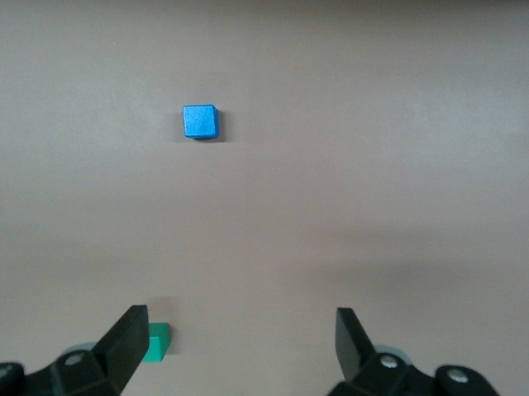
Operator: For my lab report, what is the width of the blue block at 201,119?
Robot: ~0.055 meters
